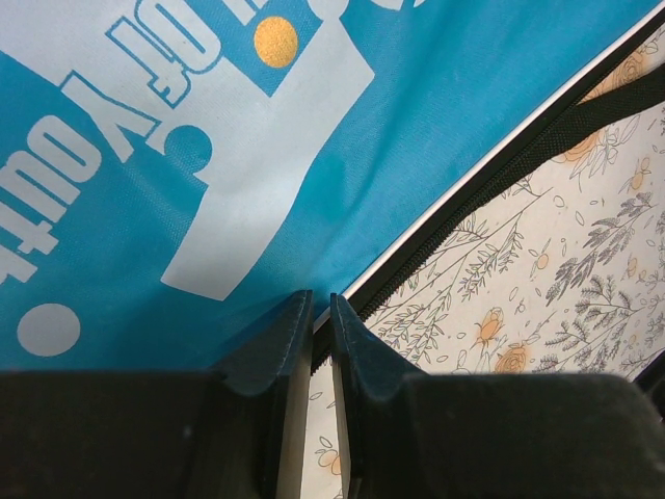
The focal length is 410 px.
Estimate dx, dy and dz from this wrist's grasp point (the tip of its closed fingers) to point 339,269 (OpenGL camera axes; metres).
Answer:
(0.007, 0.012, -0.004)

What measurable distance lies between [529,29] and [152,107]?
14.8 cm

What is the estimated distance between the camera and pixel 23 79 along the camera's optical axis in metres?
0.086

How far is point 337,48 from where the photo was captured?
0.388 ft

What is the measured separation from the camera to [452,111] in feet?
0.514

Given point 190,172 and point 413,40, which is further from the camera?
point 413,40

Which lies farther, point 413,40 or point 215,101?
point 413,40

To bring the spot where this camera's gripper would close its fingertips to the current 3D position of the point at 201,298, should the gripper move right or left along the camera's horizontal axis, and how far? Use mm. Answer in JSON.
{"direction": "left", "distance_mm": 37}

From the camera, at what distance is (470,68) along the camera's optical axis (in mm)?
152

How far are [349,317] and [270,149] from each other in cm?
5.4

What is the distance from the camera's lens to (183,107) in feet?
0.338

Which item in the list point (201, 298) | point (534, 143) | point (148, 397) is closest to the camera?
point (148, 397)

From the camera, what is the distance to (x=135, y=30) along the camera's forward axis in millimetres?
92

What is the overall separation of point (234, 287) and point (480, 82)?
0.122 metres

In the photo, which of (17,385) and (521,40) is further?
(521,40)

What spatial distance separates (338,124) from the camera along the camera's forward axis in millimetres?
130

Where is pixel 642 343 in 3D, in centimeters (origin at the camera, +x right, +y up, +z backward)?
(24.9, -7.0, -31.5)

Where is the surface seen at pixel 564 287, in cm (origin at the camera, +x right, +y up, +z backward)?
(14.5, -2.1, -24.3)

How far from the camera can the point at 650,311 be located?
306 millimetres

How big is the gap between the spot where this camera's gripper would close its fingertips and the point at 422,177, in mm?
64

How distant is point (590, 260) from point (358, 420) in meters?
0.246

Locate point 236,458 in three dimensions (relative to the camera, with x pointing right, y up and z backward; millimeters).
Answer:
(-11, -25, -49)

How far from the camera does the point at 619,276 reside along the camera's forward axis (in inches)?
10.64

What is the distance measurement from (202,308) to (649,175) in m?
0.281

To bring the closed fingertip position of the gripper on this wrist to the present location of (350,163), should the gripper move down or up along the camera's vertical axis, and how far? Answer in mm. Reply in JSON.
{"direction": "up", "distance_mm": 49}

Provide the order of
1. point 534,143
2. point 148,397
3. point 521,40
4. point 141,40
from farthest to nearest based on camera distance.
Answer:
point 534,143
point 521,40
point 141,40
point 148,397

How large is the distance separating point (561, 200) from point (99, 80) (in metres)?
0.220
